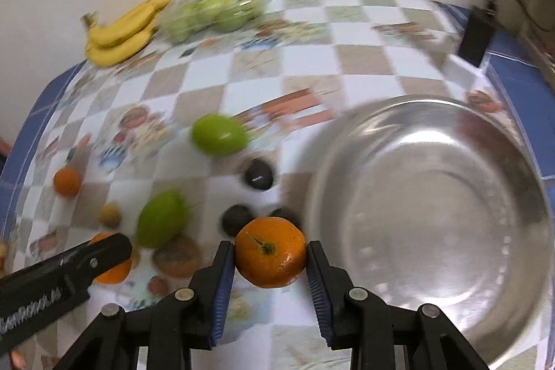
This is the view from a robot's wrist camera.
To make the orange near column 269, row 246 as far from the camera as the green mango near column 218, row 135, which way would the orange near column 269, row 246 need to move, away from the camera or toward the camera? Answer in JSON.
=> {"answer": "away from the camera"}
If the camera moved only as far as the green mango is away, would it still fall short of the orange near column 269, row 246? Answer in JSON.
=> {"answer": "no"}
If you pan a magnifier upward starting at the photo's bottom edge, which of the orange near column 269, row 246 or the green mango does it pass over first? Answer in JSON.
=> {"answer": "the orange"}
For someone looking through this camera's viewfinder, is the steel bowl near column 425, row 201 on their left or right? Answer in JSON.
=> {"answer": "right"}
